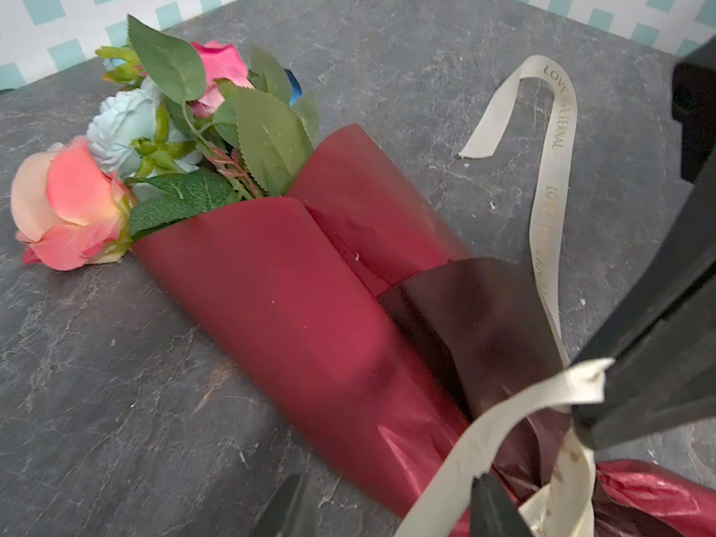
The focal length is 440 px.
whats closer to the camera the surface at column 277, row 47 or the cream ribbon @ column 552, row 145 The cream ribbon @ column 552, row 145
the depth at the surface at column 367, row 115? 39.8 cm
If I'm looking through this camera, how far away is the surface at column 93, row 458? 22.3 cm
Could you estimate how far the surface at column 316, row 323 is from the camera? 20.0 cm
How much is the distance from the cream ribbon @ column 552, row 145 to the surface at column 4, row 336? 41.5 cm
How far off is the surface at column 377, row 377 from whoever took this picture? 18.7 cm
